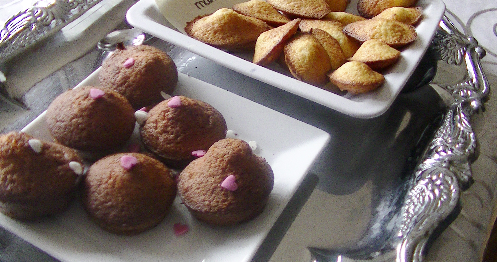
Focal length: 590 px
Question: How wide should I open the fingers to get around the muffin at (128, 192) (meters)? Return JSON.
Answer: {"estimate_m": 0.062}

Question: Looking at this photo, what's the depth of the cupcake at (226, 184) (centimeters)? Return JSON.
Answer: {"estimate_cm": 38.7}

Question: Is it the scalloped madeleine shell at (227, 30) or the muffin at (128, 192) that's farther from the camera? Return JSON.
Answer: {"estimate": "scalloped madeleine shell"}

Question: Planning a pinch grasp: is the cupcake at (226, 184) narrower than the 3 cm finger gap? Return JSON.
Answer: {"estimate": false}

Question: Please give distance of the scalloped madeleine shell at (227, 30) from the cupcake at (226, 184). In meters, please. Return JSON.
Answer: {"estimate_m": 0.178}

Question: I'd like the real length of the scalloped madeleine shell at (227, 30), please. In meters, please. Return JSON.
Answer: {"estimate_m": 0.074}

